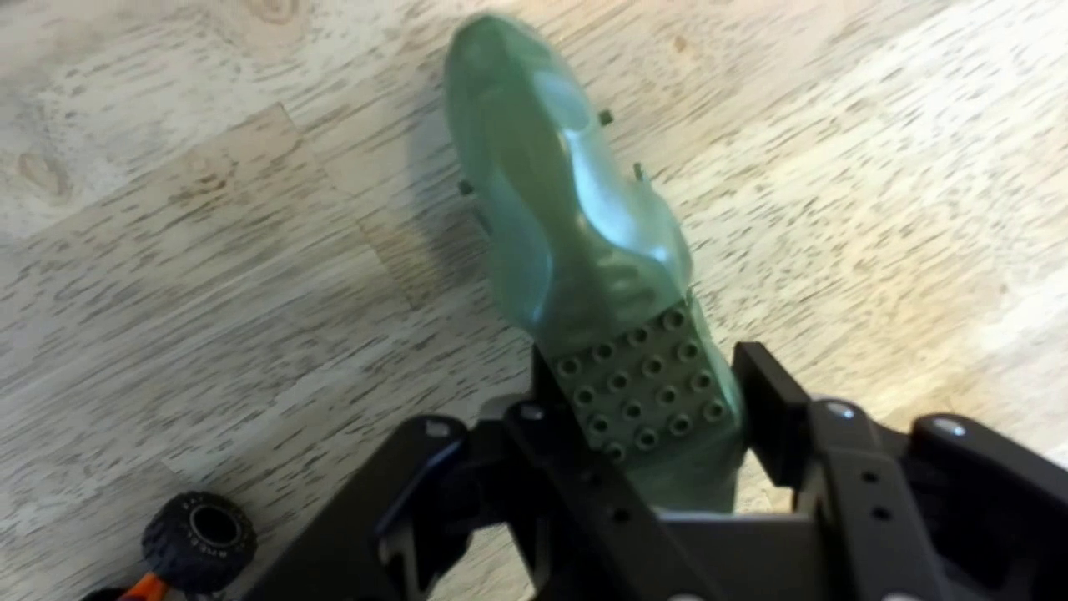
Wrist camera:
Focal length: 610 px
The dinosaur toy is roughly 42 mm across.
